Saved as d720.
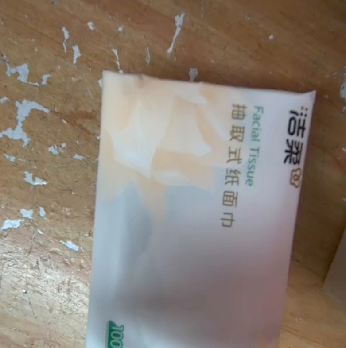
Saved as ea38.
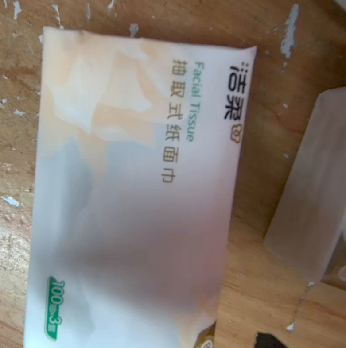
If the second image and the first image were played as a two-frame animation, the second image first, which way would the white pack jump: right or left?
Right
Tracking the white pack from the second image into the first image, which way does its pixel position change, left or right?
Right
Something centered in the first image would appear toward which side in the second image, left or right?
Left
